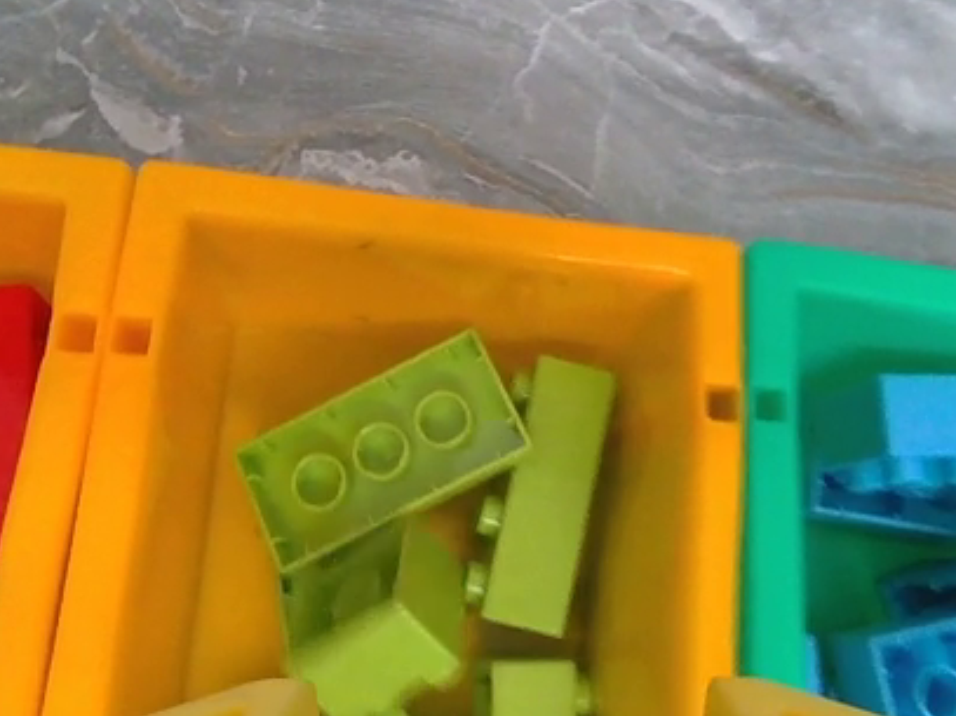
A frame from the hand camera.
Nudge the light blue rectangular plastic brick near (900, 430) a little rightward in the picture: are the lime green plastic brick near (431, 428) and the light blue rectangular plastic brick near (900, 430) then closer together or further apart?
A: further apart
B: closer together
A
Spin the picture a full turn in its own plane. Which side of the lime green plastic brick near (431, 428) is the light blue rectangular plastic brick near (900, 430) on then, left or right?
A: left
B: right
B
